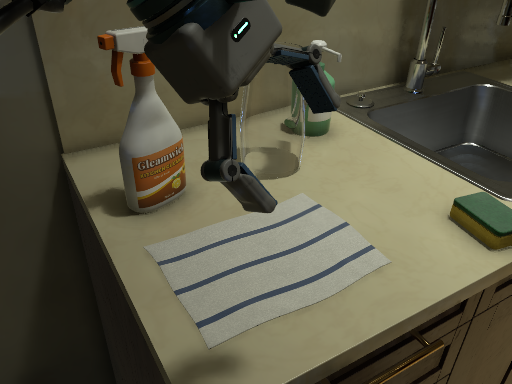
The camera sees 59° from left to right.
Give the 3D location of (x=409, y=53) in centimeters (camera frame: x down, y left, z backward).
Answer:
(-37.2, -41.2, -120.8)

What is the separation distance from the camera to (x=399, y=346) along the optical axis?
2.187ft

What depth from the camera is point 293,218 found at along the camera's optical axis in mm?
694

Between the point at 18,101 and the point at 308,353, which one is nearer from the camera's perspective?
the point at 308,353

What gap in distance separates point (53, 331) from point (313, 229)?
0.726 meters

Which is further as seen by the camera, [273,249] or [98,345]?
[98,345]

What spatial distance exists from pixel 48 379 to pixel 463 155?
1.235m

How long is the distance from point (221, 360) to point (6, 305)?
68.9cm

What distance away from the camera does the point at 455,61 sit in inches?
52.12

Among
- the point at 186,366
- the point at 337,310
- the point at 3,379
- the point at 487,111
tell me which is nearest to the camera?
the point at 186,366

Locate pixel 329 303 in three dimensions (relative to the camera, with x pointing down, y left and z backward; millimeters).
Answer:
(136, -90, -548)

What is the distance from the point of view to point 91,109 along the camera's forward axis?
842 millimetres

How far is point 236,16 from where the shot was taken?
0.275 meters

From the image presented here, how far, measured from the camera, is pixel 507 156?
1242 mm

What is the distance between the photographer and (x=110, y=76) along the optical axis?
831mm

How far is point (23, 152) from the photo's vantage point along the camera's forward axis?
823 millimetres

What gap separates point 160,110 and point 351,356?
0.414 metres

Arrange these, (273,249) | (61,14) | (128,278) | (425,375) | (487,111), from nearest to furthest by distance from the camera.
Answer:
(128,278) < (273,249) < (61,14) < (425,375) < (487,111)

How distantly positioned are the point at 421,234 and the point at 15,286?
0.810 metres

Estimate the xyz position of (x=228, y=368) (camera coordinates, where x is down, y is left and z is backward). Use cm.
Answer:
(18.4, 2.9, -46.9)

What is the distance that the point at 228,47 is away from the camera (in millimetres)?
272

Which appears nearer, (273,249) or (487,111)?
(273,249)

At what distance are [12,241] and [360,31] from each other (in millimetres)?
901
